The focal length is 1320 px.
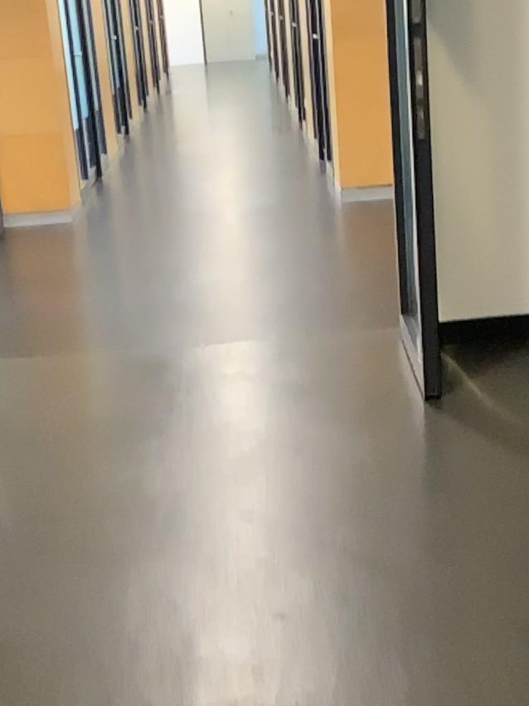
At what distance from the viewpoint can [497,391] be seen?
4.53 m

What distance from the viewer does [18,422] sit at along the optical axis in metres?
4.62

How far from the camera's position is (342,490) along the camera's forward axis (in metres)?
3.79

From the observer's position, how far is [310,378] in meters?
4.80

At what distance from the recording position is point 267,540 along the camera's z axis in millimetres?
3496
